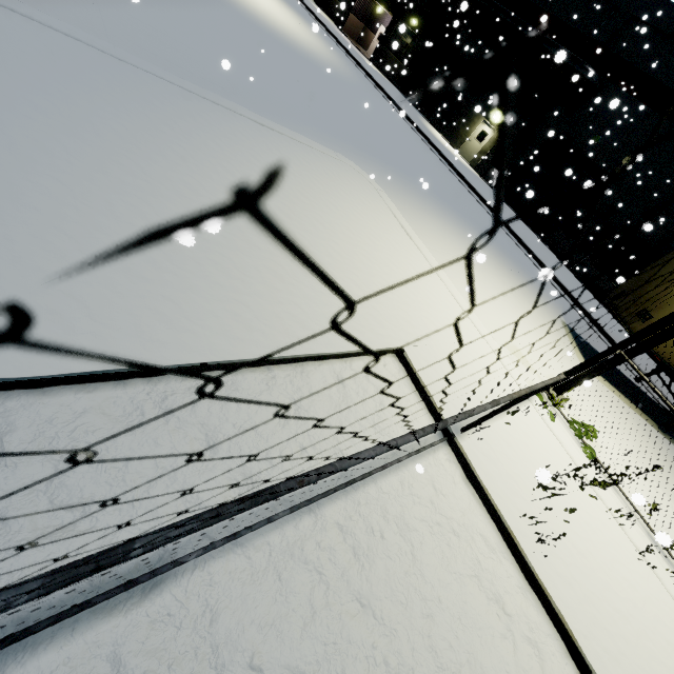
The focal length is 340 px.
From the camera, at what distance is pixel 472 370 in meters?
5.07

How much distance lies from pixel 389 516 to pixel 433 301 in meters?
3.81

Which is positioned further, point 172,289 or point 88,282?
point 172,289

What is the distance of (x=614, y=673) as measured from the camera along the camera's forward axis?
120 inches

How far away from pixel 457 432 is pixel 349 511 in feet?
5.93

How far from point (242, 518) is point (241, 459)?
0.39 meters

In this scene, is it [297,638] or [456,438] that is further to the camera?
[456,438]

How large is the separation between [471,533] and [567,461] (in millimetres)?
2736

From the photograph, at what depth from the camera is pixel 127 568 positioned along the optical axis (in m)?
1.79

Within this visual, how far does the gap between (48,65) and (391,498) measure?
19.1 ft

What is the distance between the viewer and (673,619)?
13.5ft

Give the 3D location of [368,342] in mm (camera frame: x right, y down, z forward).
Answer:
(366, 68, 3975)

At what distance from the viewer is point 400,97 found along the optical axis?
82.6ft

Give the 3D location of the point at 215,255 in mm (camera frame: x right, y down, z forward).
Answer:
(-1227, -824, 3400)

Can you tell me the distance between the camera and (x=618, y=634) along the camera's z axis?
3389 mm

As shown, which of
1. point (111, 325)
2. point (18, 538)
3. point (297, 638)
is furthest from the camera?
point (111, 325)

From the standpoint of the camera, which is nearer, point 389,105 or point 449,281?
point 449,281

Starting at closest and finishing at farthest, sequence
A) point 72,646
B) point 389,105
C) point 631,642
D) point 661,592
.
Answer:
point 72,646 < point 631,642 < point 661,592 < point 389,105

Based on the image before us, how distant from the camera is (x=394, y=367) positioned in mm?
4246

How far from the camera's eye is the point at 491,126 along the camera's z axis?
23.8 meters

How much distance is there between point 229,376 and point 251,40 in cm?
1288

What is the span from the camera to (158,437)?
2.24 meters

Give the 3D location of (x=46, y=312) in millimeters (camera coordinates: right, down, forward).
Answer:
(-1883, -161, 2188)
